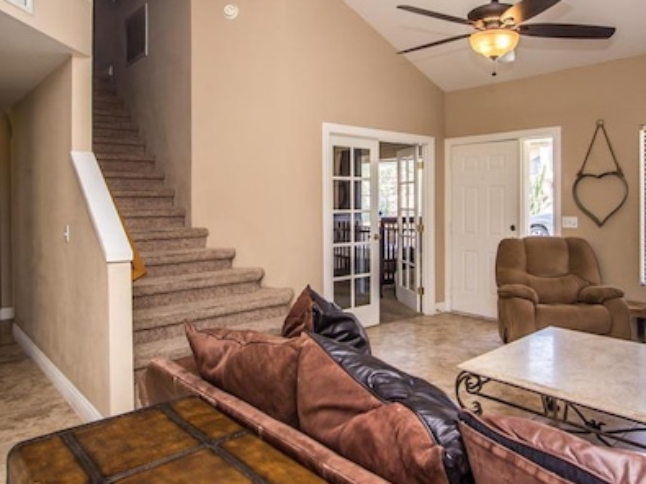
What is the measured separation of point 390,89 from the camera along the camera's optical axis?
5169 millimetres

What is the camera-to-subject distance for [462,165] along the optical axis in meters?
5.64

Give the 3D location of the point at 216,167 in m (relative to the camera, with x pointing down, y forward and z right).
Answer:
(-0.69, 4.66, -0.95)

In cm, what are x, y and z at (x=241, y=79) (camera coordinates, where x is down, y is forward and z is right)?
(-147, 449, -72)

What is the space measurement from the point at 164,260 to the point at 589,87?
162 inches

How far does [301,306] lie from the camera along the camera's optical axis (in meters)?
2.32

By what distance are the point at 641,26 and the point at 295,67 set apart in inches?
115

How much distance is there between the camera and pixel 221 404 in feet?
5.27

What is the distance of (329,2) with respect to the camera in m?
4.63

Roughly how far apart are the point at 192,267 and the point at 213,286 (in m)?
0.33

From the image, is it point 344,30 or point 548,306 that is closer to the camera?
point 548,306

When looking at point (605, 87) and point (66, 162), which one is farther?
point (605, 87)

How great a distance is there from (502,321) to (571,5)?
2.62 meters

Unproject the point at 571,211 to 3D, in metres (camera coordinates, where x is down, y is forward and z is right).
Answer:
(-0.30, 4.71, 2.45)

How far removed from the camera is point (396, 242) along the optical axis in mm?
6181

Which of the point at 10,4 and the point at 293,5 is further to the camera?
the point at 293,5

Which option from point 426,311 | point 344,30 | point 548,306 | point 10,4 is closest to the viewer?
point 10,4

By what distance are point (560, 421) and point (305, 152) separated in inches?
116

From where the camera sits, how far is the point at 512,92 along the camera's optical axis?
16.7ft

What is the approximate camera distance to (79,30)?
123 inches

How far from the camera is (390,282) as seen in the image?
7097 millimetres

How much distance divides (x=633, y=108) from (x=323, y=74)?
9.34ft

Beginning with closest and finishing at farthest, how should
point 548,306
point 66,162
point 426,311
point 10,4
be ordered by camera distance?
point 10,4
point 66,162
point 548,306
point 426,311
